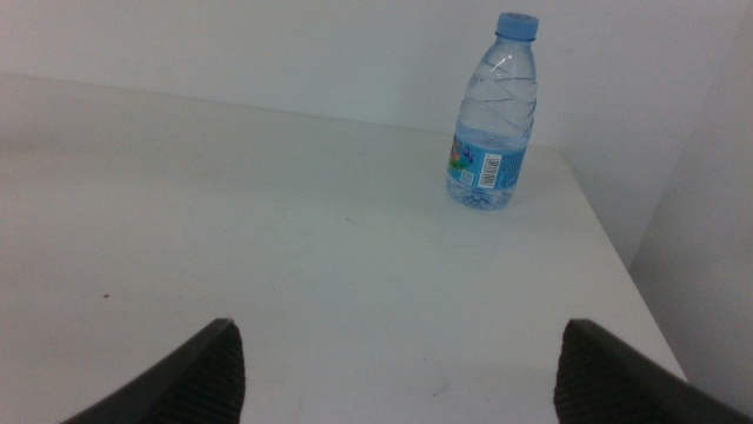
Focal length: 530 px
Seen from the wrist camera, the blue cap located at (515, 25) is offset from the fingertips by 4.0in to the right.
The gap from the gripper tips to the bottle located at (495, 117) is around 14.1in.
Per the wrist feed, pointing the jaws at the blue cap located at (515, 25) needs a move up.
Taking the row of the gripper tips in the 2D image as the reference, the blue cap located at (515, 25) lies above it.
